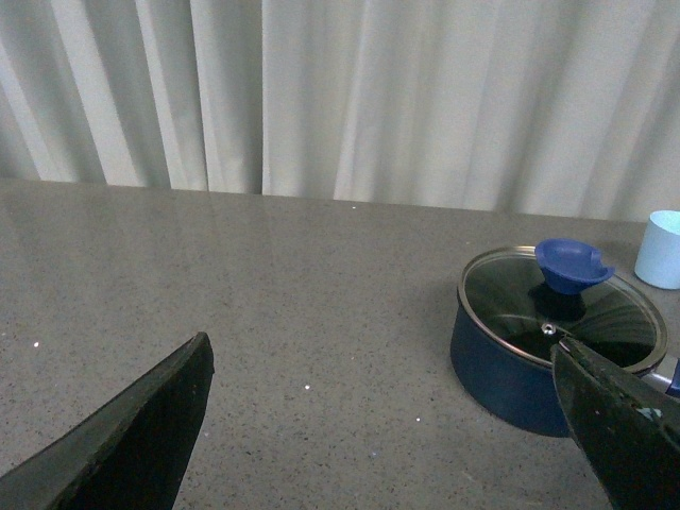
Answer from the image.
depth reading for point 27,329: 46 cm
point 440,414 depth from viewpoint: 37 cm
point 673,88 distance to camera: 60 cm
